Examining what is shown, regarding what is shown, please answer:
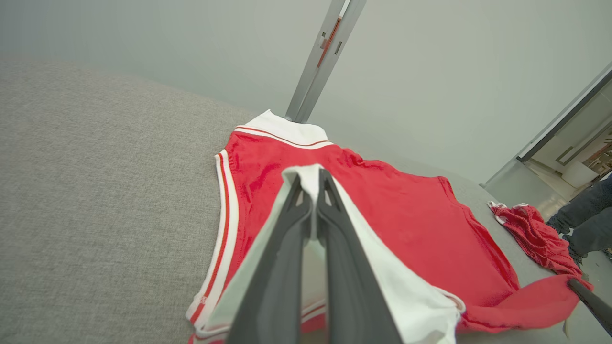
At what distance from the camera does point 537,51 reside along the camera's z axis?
0.727 m

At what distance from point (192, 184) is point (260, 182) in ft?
0.222

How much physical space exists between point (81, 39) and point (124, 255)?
66.5cm

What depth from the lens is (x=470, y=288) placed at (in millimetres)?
270

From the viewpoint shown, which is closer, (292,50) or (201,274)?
(201,274)

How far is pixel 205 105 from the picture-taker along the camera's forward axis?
0.354 meters

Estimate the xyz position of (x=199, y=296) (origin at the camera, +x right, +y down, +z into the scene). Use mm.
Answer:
(-74, 92, 158)

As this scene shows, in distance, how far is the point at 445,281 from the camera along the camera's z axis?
10.35 inches

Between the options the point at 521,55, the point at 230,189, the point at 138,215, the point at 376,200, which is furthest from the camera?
the point at 521,55

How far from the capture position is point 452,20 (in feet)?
2.076

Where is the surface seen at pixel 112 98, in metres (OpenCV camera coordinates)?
(-0.236, -0.081, 0.276)

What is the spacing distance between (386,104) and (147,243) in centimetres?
75.2

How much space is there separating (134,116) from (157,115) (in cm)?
2.5

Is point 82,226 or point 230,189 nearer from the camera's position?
point 82,226

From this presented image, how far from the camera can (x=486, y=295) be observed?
0.272 m

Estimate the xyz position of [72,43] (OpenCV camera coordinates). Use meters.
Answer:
(-0.565, -0.293, 0.528)

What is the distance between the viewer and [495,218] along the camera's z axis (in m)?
0.475

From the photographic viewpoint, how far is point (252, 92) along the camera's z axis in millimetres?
675

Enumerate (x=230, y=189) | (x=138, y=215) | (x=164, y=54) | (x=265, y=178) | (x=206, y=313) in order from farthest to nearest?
(x=164, y=54)
(x=265, y=178)
(x=230, y=189)
(x=138, y=215)
(x=206, y=313)

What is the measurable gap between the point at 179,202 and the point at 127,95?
194mm

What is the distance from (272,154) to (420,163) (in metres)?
0.414

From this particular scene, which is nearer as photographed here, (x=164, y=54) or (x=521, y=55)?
(x=164, y=54)

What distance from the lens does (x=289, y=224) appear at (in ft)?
0.238
